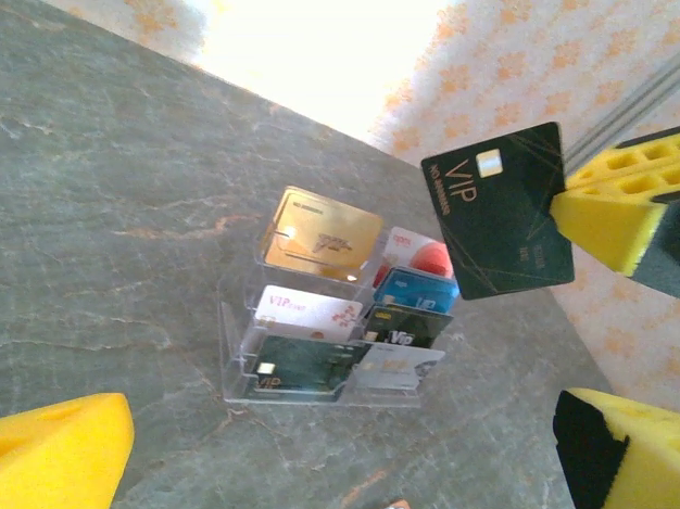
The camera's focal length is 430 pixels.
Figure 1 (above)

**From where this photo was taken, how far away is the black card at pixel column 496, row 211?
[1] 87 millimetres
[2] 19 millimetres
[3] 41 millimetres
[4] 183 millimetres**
4

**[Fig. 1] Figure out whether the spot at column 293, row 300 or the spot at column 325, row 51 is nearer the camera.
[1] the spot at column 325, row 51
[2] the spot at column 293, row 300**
2

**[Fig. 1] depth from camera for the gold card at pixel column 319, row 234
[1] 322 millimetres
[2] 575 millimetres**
1

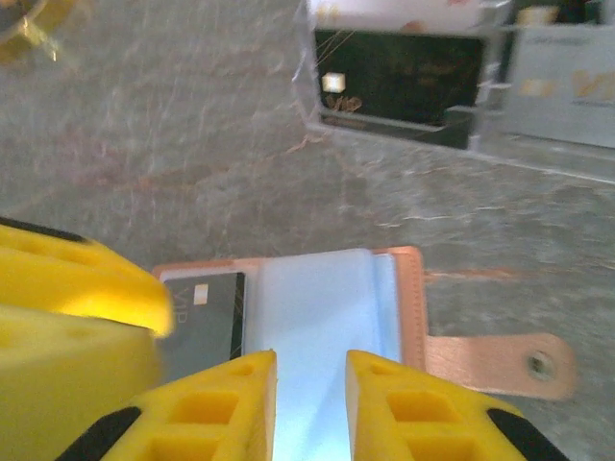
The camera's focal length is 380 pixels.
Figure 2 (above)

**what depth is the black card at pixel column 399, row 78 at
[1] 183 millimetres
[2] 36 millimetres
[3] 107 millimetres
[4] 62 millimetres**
1

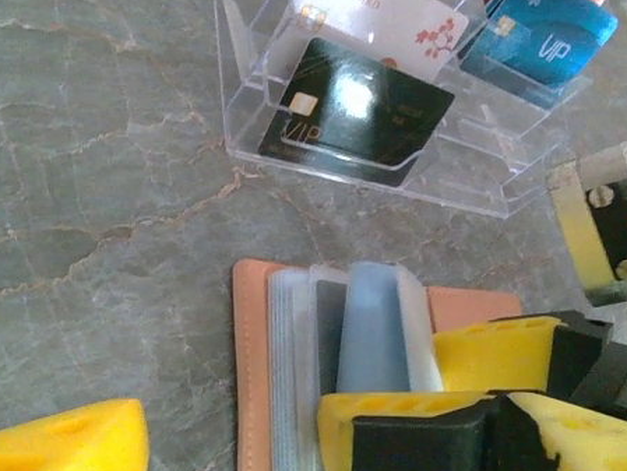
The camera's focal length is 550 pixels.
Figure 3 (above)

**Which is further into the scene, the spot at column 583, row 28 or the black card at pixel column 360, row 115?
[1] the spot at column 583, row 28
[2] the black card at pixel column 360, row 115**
1

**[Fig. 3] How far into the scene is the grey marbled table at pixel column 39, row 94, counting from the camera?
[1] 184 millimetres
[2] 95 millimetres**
1

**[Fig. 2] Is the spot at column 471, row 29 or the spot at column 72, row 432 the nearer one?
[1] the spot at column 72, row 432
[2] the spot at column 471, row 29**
1

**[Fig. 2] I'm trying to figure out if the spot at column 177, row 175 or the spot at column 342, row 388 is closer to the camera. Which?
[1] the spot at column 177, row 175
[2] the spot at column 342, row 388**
2

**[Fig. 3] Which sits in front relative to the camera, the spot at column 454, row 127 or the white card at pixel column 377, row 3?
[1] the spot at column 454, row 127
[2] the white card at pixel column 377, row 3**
2

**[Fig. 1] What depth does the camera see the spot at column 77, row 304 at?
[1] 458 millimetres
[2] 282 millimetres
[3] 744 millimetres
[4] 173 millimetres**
2

